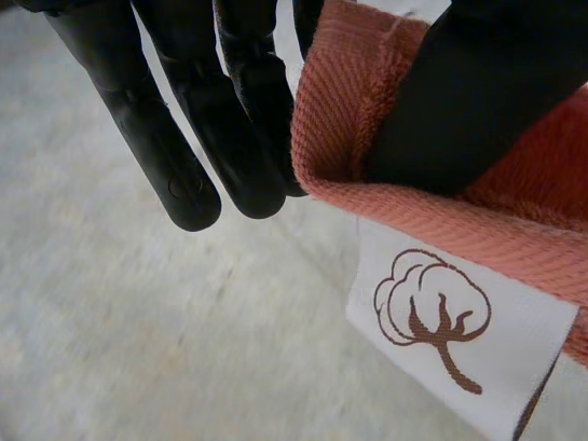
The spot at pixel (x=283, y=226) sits 78 cm from the camera.
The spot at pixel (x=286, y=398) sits 66 cm from the camera.
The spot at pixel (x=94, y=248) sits 81 cm from the camera.
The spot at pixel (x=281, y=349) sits 69 cm from the camera.
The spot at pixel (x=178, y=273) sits 77 cm from the camera.
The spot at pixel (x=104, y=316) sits 75 cm from the camera.
